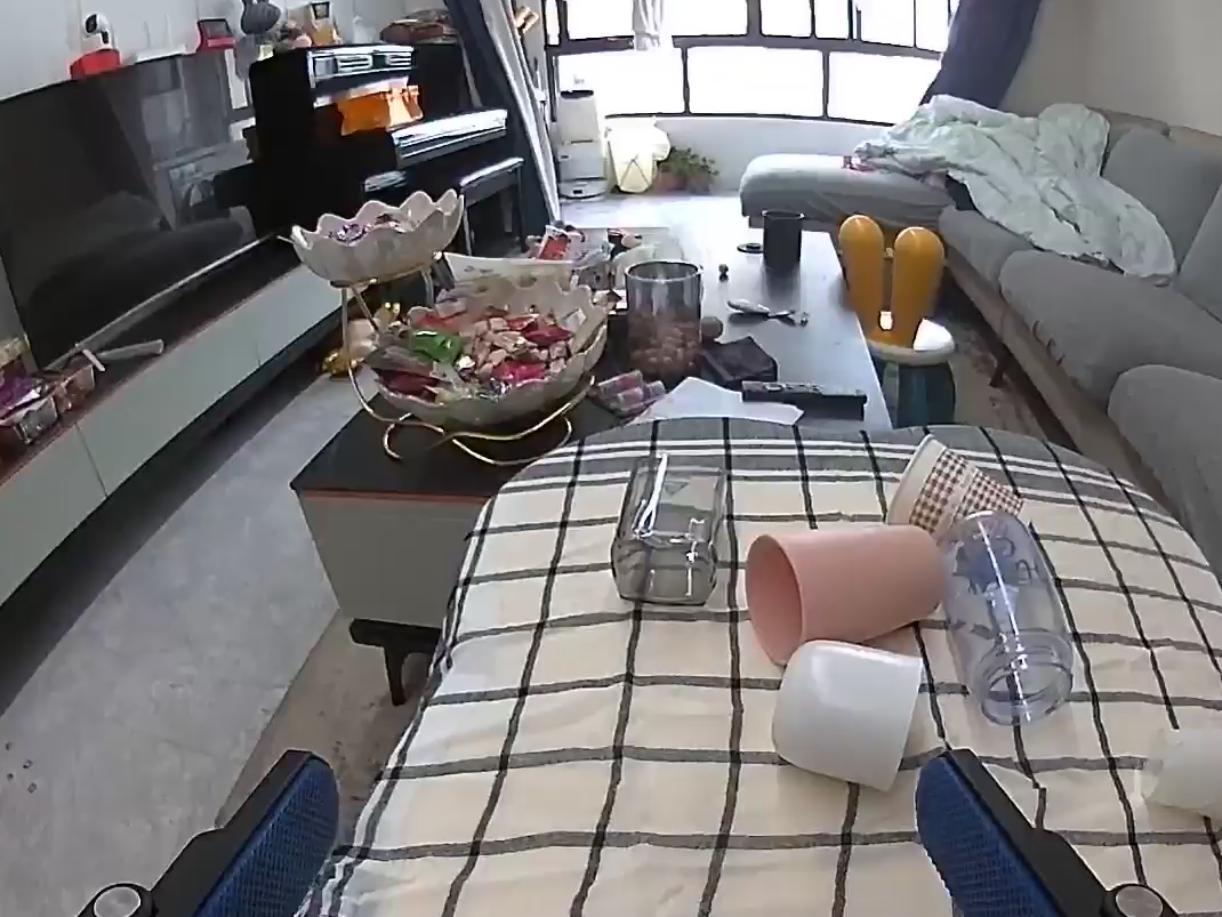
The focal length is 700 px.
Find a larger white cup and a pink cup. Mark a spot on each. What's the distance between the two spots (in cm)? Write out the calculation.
Larger white cup: at (847, 714), depth ≈ 30.3 cm
Pink cup: at (842, 588), depth ≈ 36.7 cm
Difference in the image plane ≈ 5.7 cm
Depth difference = 36.7 − 30.3 = 6.4 cm
Distance = √(difference in the image plane² + depth difference²) = √(5.7² + 6.4²) = 8.6 cm
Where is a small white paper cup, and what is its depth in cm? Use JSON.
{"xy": [1204, 773], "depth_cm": 26.2}
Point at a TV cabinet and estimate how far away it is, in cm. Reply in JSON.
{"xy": [72, 429], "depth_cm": 111.0}
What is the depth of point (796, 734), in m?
0.316
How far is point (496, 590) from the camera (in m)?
0.464
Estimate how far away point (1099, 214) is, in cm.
156.5
